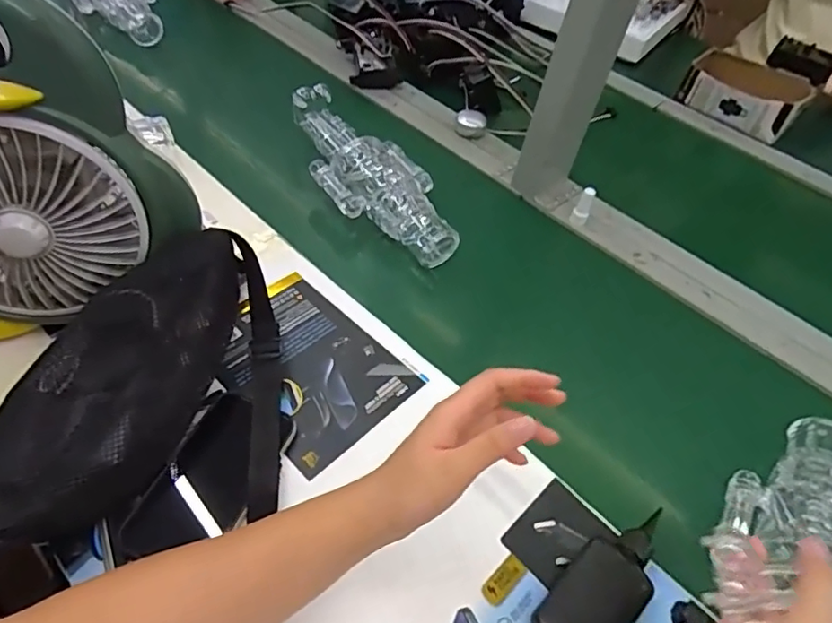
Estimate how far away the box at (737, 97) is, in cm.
95.2
